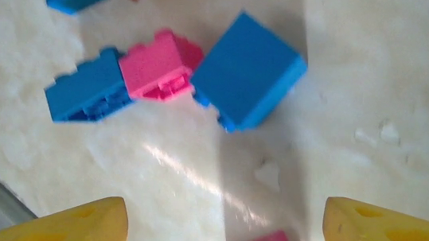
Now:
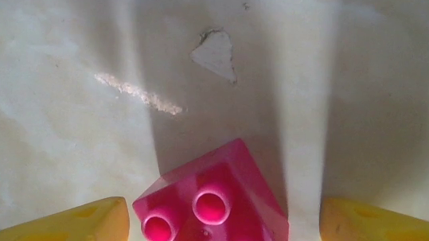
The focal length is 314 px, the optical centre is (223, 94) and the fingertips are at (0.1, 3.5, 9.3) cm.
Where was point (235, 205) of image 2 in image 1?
out of view
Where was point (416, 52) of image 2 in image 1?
[393, 186]
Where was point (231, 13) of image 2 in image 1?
[279, 150]
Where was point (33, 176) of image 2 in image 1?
out of view
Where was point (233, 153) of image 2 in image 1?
[277, 239]
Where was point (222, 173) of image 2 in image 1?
out of view
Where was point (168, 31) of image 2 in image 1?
[239, 156]
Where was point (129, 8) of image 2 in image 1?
[216, 139]
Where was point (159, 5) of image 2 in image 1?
[235, 140]
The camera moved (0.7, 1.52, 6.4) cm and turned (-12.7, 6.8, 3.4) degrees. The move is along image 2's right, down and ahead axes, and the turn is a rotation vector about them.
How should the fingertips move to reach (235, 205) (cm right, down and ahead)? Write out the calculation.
Match in image 1: out of view, so can't triangulate
Depth ~ 7.6 cm
Right of the camera = (x - centre x) * depth / focal length = (235 - 223) * 7.6 / 314 = 0.3 cm
Down from the camera = (y - centre y) * depth / focal length = (205 - 94) * 7.6 / 314 = 2.7 cm
From the fingertips = (right, down, depth) - fingertips = (0.3, 2.7, 7.6) - (0.1, 3.5, 9.3) = (0.2, -0.8, -1.7) cm
Between the fingers? maybe
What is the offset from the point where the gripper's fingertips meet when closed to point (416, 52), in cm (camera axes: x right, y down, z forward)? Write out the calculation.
Match in image 1: (393, 186)
Lens distortion: small
Corrected for the turn = (393, 186) rotated by (12.7, -6.8, -3.4) degrees = (345, 103)
Shift in x = 345 - 416 = -71 px
Pixels from centre = 345 - 223 = 122 px
Depth = (focal length * move right - pixels from centre * move ahead) / shift = (314 * 0.7 - 122 * 6.4) / (-71) = (219.8 - 780.8) / (-71) = -561 / (-71) = 7.9 cm
Right of the camera = (x - centre x) * depth / focal length = (416 - 223) * 7.9 / 314 = 4.9 cm
Down from the camera = (y - centre y) * depth / focal length = (52 - 94) * 7.9 / 314 = -1.1 cm
From the fingertips = (right, down, depth) - fingertips = (4.9, -1.1, 7.9) - (0.1, 3.5, 9.3) = (4.8, -4.6, -1.4) cm
Between the fingers? no
